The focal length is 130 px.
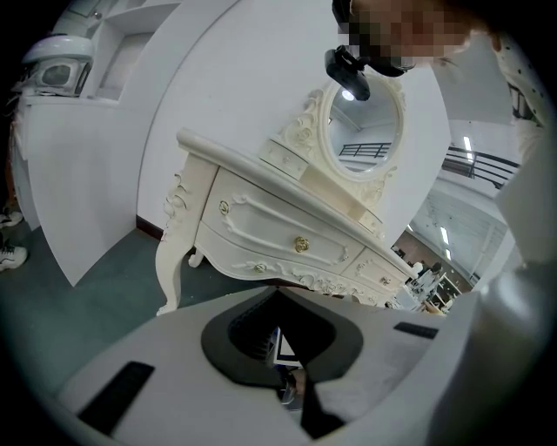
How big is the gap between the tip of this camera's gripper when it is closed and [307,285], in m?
0.286

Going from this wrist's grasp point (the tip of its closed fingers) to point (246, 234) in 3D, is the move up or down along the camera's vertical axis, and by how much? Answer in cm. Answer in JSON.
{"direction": "up", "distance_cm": 3.4}

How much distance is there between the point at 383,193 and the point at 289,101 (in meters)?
0.720

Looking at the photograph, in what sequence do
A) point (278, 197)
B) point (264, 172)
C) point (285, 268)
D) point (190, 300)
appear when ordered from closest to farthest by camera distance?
1. point (264, 172)
2. point (278, 197)
3. point (285, 268)
4. point (190, 300)

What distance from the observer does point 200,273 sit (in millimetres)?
741

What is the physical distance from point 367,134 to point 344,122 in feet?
3.898

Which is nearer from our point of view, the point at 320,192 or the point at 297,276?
the point at 297,276

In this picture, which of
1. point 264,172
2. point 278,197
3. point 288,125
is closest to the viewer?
point 264,172

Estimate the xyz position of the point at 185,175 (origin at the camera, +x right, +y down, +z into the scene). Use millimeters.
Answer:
(-161, -86, 199)

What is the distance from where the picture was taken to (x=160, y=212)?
2.151 feet

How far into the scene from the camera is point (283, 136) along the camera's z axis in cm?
50.9

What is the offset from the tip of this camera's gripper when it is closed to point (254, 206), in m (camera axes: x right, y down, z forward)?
(-0.044, -0.083, 0.103)

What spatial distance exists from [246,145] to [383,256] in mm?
684

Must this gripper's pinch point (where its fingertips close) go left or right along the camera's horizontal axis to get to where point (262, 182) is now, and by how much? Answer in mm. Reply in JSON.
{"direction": "left", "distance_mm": 30}

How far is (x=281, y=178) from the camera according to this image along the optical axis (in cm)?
19.3

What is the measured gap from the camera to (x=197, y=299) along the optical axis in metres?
0.613

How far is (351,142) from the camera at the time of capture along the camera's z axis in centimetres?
510.5

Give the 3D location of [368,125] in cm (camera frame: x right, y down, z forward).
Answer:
(393.7, -425.7, 417.6)

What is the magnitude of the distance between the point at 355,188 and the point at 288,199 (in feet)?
1.992

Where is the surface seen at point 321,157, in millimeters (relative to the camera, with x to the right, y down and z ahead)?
(208, -311, 556)

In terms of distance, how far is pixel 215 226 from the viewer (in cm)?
24.0

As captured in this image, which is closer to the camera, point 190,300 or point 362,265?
point 362,265

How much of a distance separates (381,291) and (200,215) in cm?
66.2

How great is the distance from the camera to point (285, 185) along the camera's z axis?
19.5 cm

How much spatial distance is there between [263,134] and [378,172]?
0.642 m

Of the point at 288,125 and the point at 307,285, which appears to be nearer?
the point at 307,285

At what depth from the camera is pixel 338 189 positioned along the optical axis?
21.20 inches
